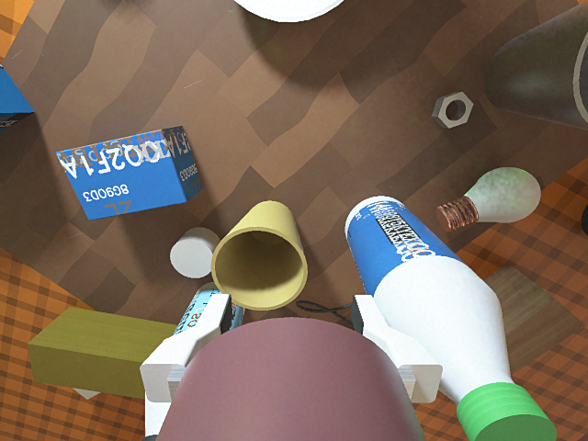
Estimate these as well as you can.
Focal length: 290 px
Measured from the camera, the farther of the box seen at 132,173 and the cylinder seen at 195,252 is the cylinder.
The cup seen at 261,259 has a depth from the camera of 28 cm.
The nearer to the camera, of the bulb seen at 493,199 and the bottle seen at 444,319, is the bottle.
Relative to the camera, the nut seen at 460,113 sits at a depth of 25 cm.
